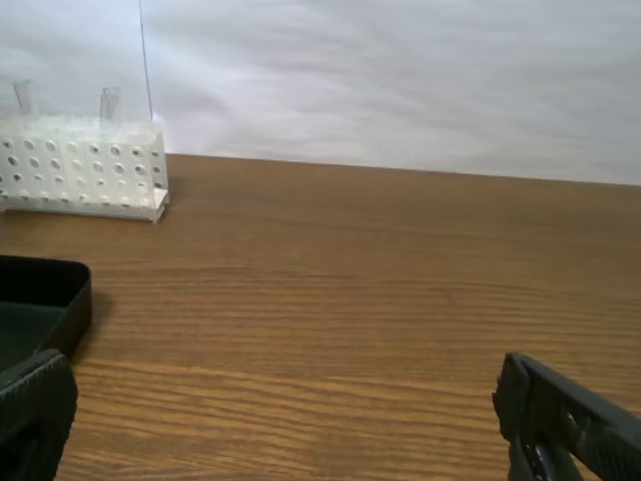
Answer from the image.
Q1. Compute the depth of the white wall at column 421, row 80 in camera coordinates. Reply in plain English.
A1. It's about 22.7 inches away.

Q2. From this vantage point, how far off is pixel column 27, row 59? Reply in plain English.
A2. That's 21.3 inches.

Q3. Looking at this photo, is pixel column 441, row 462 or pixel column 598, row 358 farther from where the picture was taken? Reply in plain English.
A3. The more distant is pixel column 598, row 358.

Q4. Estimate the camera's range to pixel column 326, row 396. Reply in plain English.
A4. Pixel column 326, row 396 sits about 11.8 inches away.

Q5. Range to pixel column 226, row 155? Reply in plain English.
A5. It's 24.6 inches away.

